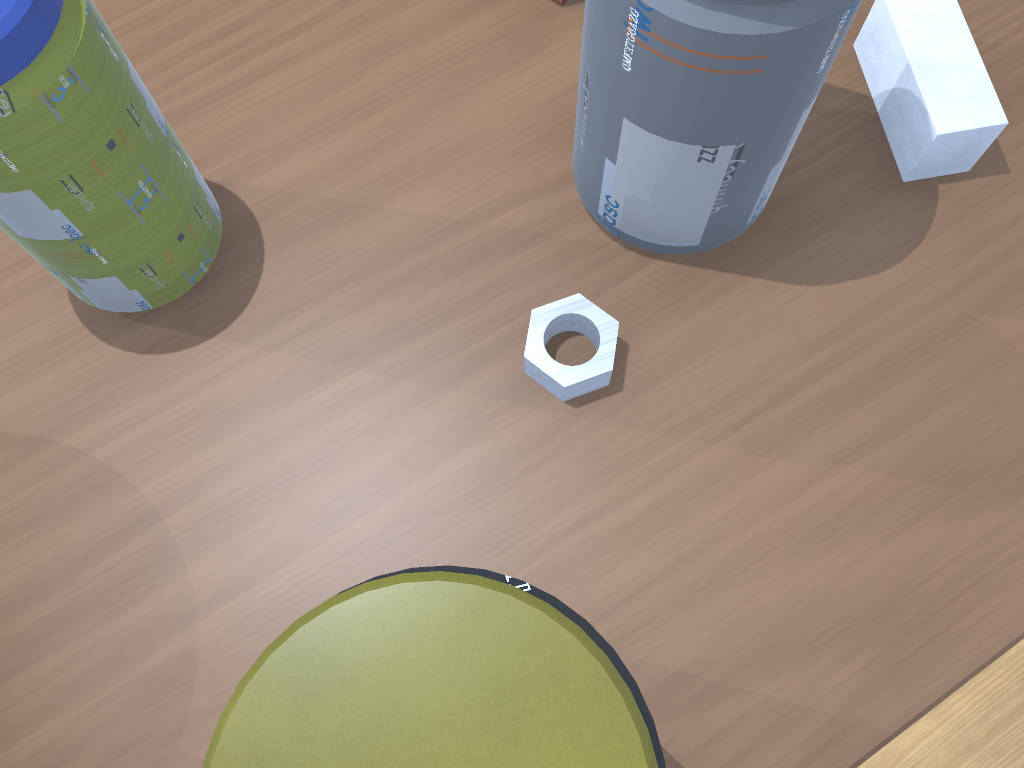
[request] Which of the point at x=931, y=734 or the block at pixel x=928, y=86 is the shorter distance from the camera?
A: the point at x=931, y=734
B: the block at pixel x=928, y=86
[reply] B
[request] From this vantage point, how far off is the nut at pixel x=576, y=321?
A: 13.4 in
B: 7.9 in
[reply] A
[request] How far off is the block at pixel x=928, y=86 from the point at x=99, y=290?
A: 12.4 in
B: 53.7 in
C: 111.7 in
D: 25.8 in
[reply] A
